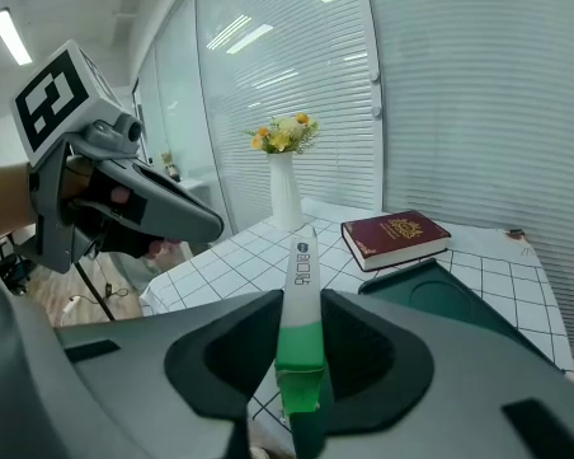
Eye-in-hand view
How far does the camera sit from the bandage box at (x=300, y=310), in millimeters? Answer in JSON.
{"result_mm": 110}
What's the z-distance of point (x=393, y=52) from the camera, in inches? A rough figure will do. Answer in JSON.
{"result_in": 14}
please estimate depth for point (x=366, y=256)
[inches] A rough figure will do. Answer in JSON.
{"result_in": 14}
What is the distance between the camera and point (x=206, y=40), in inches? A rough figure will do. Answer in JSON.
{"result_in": 31}
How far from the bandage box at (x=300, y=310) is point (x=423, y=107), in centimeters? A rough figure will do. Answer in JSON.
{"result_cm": 61}
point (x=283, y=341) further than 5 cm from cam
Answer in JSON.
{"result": true}
